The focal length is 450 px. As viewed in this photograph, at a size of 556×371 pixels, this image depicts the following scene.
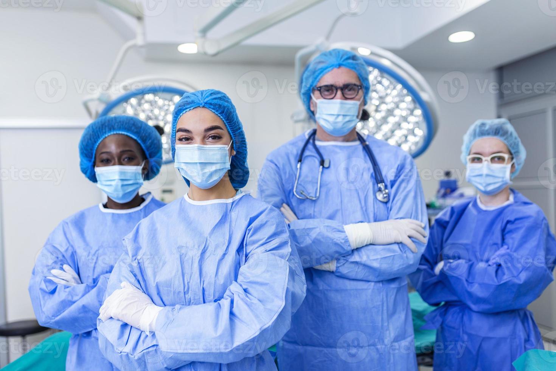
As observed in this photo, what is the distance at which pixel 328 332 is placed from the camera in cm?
149

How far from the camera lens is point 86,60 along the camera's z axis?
336cm

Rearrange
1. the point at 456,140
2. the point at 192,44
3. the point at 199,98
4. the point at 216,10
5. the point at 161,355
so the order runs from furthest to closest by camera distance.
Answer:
the point at 456,140
the point at 192,44
the point at 216,10
the point at 199,98
the point at 161,355

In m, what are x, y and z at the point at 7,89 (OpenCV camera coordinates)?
(-1.93, -0.68, 3.22)

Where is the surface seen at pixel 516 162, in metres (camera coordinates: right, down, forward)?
(1.03, -0.10, 1.95)

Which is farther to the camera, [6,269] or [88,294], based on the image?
[6,269]

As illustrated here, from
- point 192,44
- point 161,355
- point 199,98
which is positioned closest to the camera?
point 161,355

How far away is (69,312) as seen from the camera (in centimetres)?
136

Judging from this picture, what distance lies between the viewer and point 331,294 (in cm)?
149

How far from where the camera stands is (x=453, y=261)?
1.79m

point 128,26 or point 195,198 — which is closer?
point 195,198

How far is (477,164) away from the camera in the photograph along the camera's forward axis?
74.4 inches

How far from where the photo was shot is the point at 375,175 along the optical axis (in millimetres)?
1561

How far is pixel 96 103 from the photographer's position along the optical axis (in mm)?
2660

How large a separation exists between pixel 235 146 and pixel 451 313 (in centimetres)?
120

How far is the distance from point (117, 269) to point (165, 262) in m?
0.13

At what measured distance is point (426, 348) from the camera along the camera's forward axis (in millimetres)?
2312

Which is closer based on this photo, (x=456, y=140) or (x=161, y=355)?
(x=161, y=355)

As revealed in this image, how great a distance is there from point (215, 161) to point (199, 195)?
11 cm

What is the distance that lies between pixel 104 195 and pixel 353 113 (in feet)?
7.18

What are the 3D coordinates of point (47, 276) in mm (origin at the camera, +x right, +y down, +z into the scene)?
(-725, 285, 1424)

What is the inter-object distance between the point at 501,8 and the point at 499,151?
1169 mm

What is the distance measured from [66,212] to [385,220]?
2614mm
